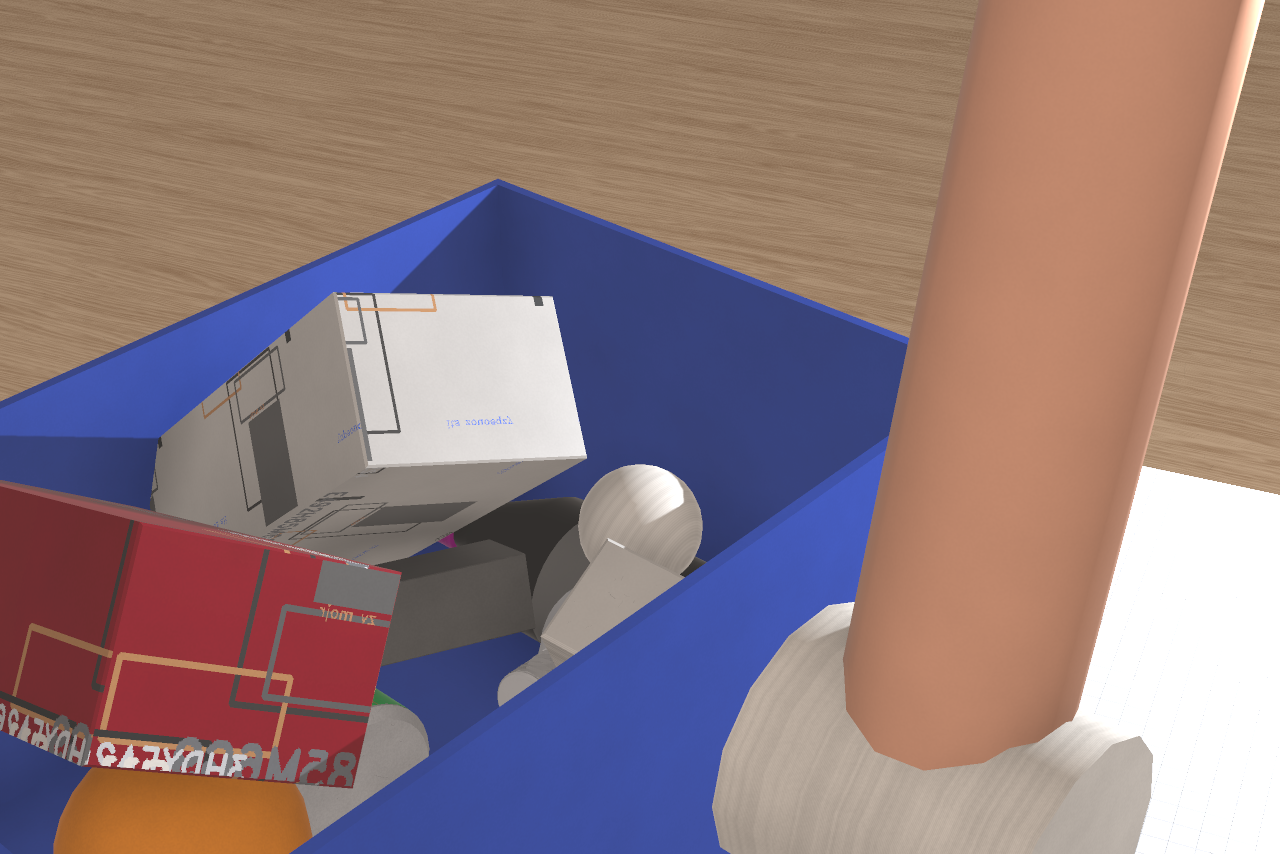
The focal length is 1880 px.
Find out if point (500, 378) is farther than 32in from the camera No
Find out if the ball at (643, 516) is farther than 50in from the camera No
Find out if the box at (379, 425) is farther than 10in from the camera Yes
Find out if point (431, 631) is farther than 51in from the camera No
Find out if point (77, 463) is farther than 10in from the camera Yes
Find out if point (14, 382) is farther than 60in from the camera Yes
